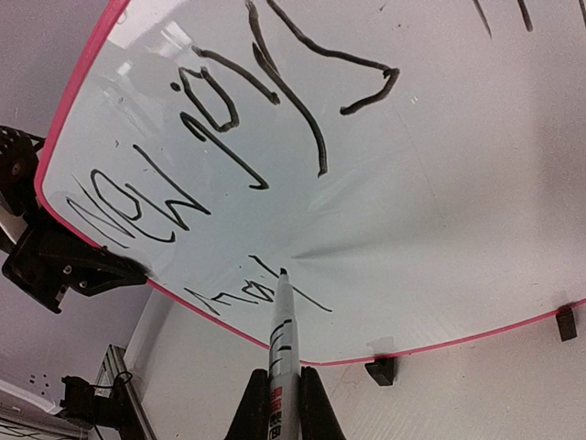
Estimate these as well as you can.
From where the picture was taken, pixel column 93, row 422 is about 16.8 inches away.
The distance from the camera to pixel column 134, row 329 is 27.0 inches.
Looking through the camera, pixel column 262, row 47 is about 3.2 inches away.
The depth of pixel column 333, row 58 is 3.2 inches.
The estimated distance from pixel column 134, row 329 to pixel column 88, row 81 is 29.0 inches.
